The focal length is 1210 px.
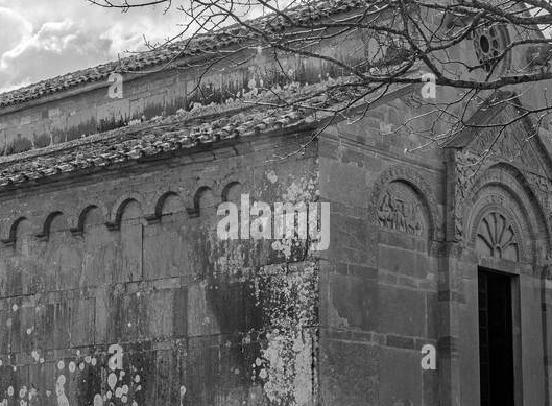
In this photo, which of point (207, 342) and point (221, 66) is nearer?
point (207, 342)

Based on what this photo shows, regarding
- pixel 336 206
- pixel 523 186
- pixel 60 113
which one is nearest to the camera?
pixel 336 206

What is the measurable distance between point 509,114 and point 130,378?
24.8ft

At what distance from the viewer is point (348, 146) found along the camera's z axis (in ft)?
58.3

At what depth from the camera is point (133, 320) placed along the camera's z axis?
19.1 meters

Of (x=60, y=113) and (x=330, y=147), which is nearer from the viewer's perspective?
(x=330, y=147)

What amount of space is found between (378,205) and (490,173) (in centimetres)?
311

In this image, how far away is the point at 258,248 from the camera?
17.7m

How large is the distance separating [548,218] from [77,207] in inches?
321

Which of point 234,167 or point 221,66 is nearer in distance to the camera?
point 234,167

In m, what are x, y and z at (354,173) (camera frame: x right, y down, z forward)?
(1.15, -0.43, 17.85)

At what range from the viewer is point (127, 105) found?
24.4 m

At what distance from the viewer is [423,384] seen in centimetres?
1810

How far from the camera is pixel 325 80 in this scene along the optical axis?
65.1ft

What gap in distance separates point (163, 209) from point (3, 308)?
12.9 ft

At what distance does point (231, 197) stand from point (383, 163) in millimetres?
2364

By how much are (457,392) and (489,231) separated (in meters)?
3.24

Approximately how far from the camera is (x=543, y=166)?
70.7ft

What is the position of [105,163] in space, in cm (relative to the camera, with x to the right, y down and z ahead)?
(-277, -64, 1973)

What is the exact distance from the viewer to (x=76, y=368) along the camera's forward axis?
64.3 ft

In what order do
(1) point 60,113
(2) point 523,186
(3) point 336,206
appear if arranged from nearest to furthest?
1. (3) point 336,206
2. (2) point 523,186
3. (1) point 60,113

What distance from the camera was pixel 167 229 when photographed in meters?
19.0

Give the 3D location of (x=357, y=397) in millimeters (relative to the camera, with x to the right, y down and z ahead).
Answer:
(1157, 2758, 17029)
